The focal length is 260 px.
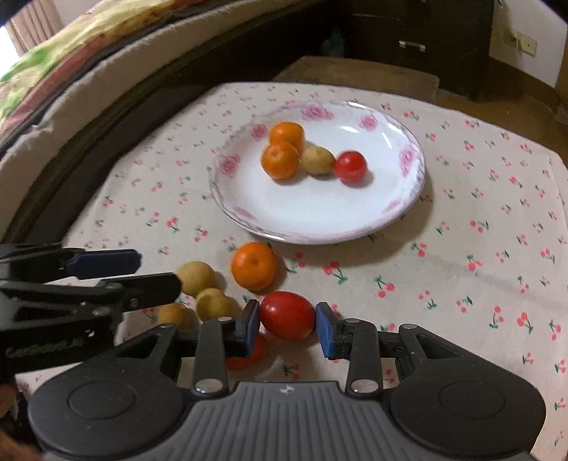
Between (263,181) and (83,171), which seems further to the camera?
(83,171)

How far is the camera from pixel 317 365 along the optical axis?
16.0cm

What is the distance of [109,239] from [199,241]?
12.3 centimetres

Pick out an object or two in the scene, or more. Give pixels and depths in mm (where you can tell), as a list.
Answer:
- red tomato (288,316): 134 mm
- bed (71,71)

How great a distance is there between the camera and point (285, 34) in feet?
1.74

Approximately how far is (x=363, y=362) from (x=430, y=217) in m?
0.17

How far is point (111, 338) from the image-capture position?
0.282ft

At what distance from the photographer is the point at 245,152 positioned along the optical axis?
25.2cm

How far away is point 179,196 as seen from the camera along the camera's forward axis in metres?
0.26

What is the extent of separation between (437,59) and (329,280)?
37.60 inches

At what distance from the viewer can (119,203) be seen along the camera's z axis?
10.85 inches

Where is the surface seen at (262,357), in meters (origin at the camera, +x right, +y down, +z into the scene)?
(-0.016, 0.074, 0.165)

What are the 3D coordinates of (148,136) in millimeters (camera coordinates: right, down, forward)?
(-212, -171, 343)

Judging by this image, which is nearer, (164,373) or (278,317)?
(164,373)

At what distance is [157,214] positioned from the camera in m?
0.25

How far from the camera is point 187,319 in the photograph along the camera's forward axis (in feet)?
0.59

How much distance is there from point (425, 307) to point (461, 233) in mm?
74
